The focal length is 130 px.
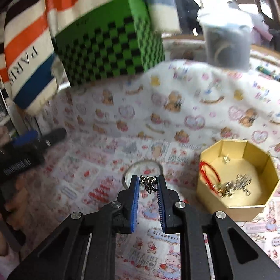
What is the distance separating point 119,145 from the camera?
279 mm

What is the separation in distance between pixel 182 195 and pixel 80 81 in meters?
0.267

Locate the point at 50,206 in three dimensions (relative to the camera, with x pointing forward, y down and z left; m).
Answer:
(0.177, 0.117, 0.166)

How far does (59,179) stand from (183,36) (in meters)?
0.421

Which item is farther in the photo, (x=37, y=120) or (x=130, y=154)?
(x=37, y=120)

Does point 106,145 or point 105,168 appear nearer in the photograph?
point 105,168

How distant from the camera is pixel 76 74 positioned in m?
0.215

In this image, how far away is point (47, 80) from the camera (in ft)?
0.871

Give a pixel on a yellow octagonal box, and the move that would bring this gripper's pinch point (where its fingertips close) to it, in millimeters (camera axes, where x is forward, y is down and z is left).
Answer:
[237,179], offset (27, 17, -139)

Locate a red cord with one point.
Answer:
[207, 172]

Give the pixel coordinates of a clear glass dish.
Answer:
(143, 170)

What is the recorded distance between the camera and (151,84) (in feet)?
0.661

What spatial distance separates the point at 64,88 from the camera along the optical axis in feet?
0.943

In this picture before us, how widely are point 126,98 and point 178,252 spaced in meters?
0.254

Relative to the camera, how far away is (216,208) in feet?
0.379

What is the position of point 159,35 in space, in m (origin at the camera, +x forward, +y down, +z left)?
(0.207, -0.217, -0.036)

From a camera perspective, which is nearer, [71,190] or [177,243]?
[177,243]

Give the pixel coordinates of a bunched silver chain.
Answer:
(149, 183)

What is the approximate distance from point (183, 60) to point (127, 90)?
0.119m

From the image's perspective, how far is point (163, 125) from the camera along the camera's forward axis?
0.247 m

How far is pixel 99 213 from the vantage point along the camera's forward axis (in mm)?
70
